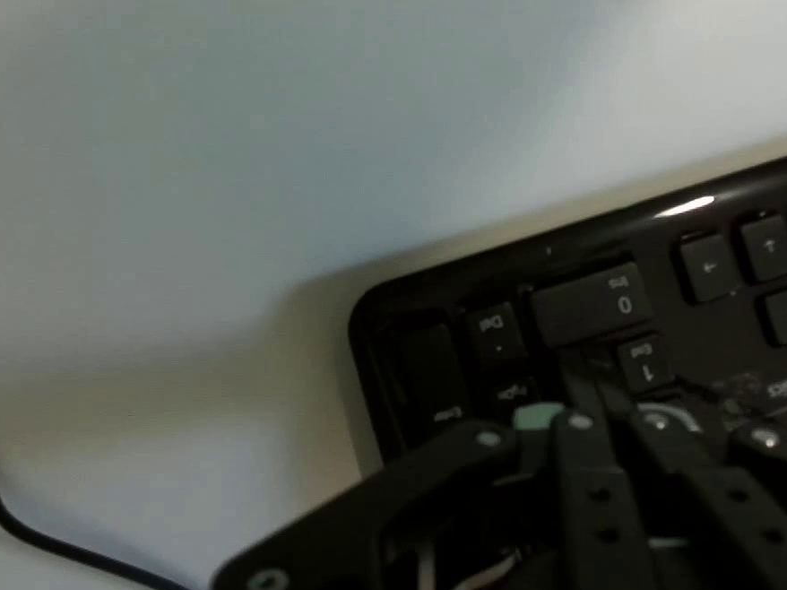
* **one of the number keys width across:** 1.7 centimetres
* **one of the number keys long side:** 3.2 centimetres
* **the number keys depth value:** 18.4 centimetres
